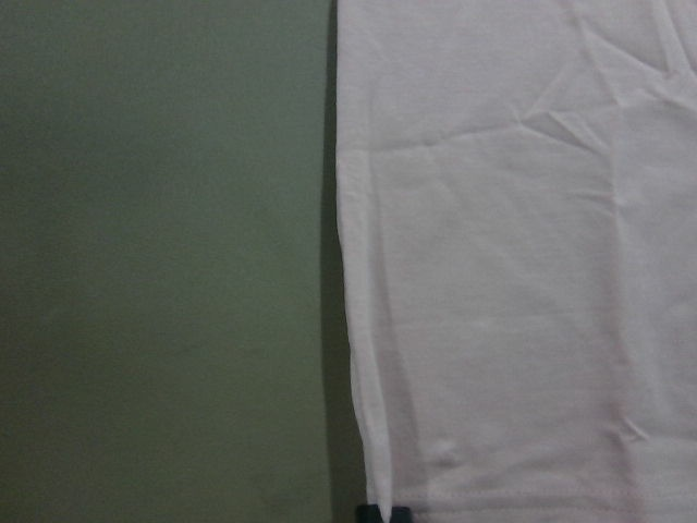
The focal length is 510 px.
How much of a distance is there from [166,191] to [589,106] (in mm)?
155

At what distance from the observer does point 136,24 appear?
17.3 centimetres

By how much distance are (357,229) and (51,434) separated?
11.7 centimetres

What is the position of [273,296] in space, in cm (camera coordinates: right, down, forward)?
(-2.5, 1.1, 16.9)

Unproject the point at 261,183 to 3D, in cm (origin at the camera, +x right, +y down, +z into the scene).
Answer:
(-3.0, -2.8, 17.2)

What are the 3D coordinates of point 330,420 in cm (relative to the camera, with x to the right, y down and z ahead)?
(-0.6, 5.1, 16.7)

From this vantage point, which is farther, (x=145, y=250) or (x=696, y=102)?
(x=696, y=102)

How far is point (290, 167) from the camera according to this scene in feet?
0.570

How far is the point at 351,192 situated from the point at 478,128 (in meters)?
0.053

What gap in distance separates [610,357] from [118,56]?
20.0cm

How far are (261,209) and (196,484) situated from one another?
0.091 m

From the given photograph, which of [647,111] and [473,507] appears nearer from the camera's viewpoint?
[473,507]

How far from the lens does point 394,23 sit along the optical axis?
184mm

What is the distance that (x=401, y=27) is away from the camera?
0.603ft

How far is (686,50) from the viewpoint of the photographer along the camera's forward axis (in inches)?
7.61

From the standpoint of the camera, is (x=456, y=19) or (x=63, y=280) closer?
(x=63, y=280)

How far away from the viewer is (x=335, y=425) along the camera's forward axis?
0.167 metres

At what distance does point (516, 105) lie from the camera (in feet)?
0.609

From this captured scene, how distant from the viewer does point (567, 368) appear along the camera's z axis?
177 mm

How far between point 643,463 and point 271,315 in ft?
0.455

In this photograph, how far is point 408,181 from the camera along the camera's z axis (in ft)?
0.584
